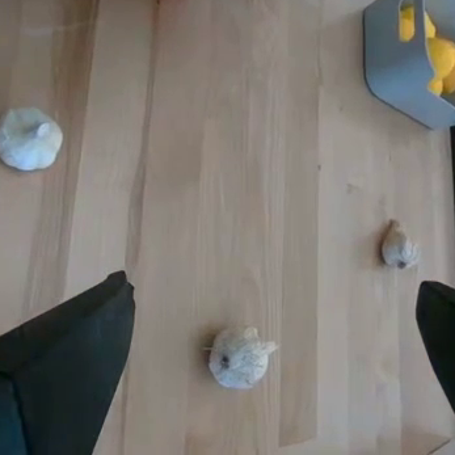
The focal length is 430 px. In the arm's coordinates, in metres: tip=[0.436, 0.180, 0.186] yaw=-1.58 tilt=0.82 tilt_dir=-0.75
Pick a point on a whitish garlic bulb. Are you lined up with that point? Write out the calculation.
Whitish garlic bulb: pixel (237, 362)
Where the gripper would land if lowered straight down: (75, 305)
Gap right in the image: about 0.104 m
Gap up in the image: about -0.038 m
Image right, in the arm's axes = (cos(yaw), sin(yaw)) = (cos(-1.58), sin(-1.58)) = (-0.009, -1.000)
Image up, in the arm's axes = (-sin(yaw), cos(yaw)) = (1.000, -0.009)
Move = gap right * image right + gap up * image up = 0.104 * (-0.009, -1.000) + (-0.038) * (1.000, -0.009) = (-0.039, -0.104) m
Goal = tip + move = (0.436, 0.180) + (-0.039, -0.104) = (0.397, 0.076) m
Length of the move = sqrt((-0.039)^2 + (-0.104)^2) = 0.111 m
Lined up (within 0.02 m)? 0.111 >= 0.02, so no
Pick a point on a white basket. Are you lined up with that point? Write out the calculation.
White basket: pixel (399, 67)
Where the gripper would land if lowered straight down: (75, 305)
Gap right in the image: about 0.317 m
Gap up in the image: about 0.264 m
Image right, in the arm's axes = (cos(yaw), sin(yaw)) = (cos(-1.58), sin(-1.58)) = (-0.009, -1.000)
Image up, in the arm's axes = (-sin(yaw), cos(yaw)) = (1.000, -0.009)
Move = gap right * image right + gap up * image up = 0.317 * (-0.009, -1.000) + 0.264 * (1.000, -0.009) = (0.261, -0.319) m
Goal = tip + move = (0.436, 0.180) + (0.261, -0.319) = (0.697, -0.139) m
Length of the move = sqrt(0.261^2 + (-0.319)^2) = 0.412 m
Lined up (within 0.02 m)? 0.412 >= 0.02, so no
